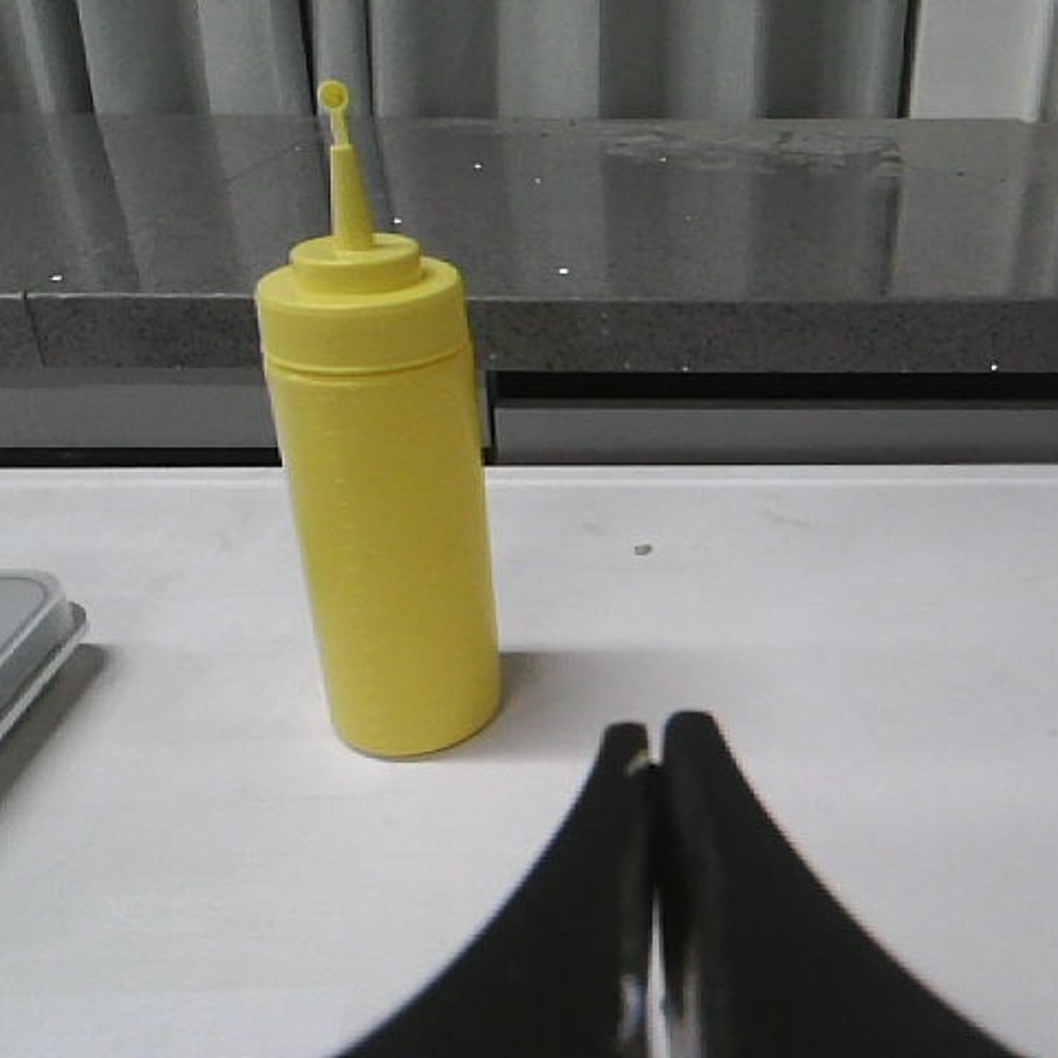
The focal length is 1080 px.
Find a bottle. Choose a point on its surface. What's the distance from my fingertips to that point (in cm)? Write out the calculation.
Where the fingertips would meet: at (686, 801), depth ≈ 11.7 cm
Bottle: at (364, 329), depth ≈ 30.9 cm
Ahead = object depth − fingertip depth = 30.9 − 11.7 = 19.2 cm
Right of the fingertips ≈ -8.6 cm
Down from the fingertips ≈ -8.1 cm
Straight-line distance = √(ahead² + right² + down²) = √(19.2² + (-8.6)² + (-8.1)²) = 22.5 cm
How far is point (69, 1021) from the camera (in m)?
0.289
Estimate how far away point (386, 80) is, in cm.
107.5
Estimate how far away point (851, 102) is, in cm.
111.4
